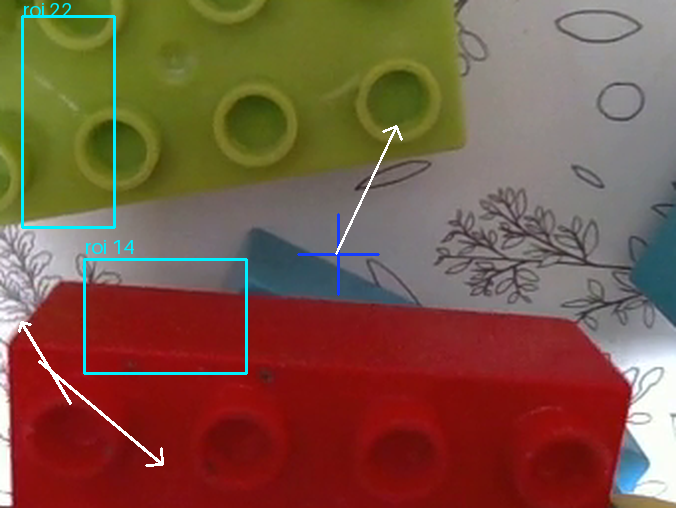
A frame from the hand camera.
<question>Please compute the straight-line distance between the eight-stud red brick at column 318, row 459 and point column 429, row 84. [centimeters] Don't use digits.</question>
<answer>four centimetres</answer>
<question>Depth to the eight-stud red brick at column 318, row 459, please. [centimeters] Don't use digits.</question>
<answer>eight centimetres</answer>
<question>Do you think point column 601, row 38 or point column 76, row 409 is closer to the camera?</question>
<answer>point column 76, row 409</answer>
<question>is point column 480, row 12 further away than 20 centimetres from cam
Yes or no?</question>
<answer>no</answer>
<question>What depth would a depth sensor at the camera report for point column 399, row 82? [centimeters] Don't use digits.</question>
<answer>nine centimetres</answer>
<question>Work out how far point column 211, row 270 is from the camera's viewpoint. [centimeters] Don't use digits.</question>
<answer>twelve centimetres</answer>
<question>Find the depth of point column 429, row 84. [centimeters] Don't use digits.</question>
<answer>eight centimetres</answer>
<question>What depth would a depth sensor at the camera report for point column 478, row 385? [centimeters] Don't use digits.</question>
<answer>eight centimetres</answer>
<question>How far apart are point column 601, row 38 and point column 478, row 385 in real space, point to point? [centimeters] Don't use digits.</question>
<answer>five centimetres</answer>
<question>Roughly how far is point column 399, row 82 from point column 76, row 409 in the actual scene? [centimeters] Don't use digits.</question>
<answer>five centimetres</answer>
